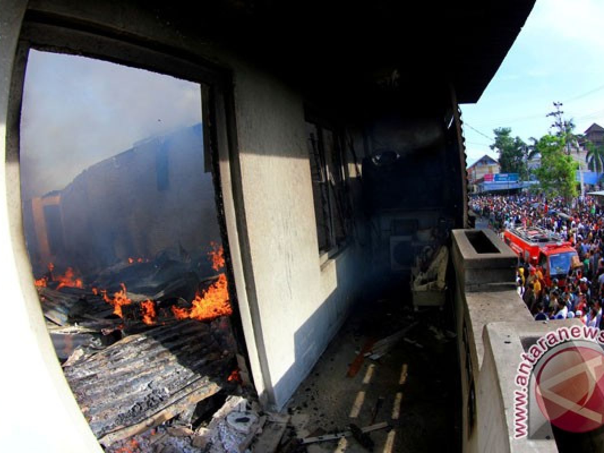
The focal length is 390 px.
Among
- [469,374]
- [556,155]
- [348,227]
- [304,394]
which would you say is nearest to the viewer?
[469,374]

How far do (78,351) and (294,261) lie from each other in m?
3.14

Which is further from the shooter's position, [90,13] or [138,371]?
[138,371]

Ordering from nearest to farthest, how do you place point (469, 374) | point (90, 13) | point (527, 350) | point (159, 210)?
point (527, 350)
point (90, 13)
point (469, 374)
point (159, 210)

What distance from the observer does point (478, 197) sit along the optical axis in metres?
61.2

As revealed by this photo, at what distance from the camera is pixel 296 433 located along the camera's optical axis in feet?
14.9

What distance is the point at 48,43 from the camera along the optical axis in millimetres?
2906

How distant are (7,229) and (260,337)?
2989 mm

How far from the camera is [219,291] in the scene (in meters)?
8.26

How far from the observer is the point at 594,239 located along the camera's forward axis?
1962cm

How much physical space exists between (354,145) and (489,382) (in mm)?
8933

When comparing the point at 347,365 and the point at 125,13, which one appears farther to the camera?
the point at 347,365

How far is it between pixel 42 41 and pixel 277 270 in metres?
3.39

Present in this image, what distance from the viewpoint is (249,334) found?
4.67 m

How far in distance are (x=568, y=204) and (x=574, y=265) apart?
89.3 feet

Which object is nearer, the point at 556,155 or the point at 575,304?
the point at 575,304

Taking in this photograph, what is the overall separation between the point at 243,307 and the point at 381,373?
2594 millimetres

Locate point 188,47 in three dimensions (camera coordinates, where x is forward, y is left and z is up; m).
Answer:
(3.87, 1.14, 1.78)

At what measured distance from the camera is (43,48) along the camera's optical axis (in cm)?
302

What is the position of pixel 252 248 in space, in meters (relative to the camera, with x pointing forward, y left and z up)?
(4.59, 0.58, -0.26)

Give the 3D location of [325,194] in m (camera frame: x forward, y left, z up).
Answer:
(8.16, -0.50, 0.68)

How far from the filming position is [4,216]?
2285mm

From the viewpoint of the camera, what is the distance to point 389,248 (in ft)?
35.0
